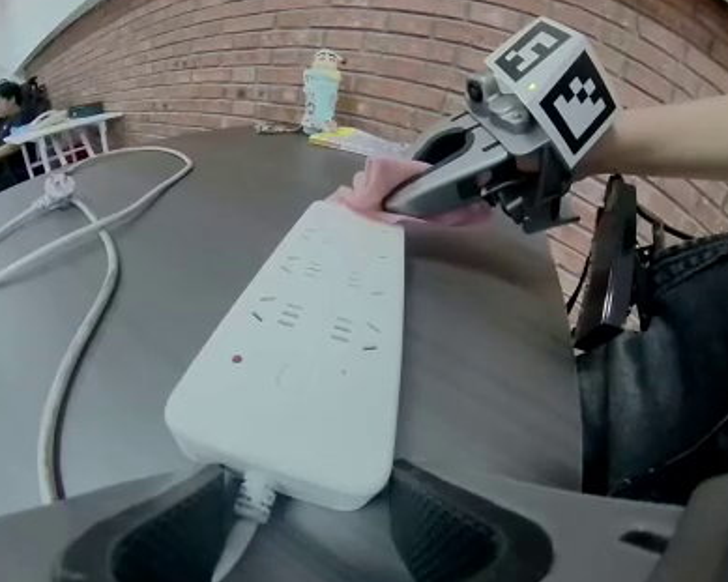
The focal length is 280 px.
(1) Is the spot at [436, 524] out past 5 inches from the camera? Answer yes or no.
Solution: no
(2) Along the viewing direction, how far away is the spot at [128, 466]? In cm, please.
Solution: 7.7 centimeters
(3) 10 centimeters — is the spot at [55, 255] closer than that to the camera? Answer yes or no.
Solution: no
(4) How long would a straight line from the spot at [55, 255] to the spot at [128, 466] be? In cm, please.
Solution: 22.3 centimeters
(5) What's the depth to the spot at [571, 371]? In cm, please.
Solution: 19.7 centimeters
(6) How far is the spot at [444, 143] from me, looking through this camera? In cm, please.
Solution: 24.3 centimeters
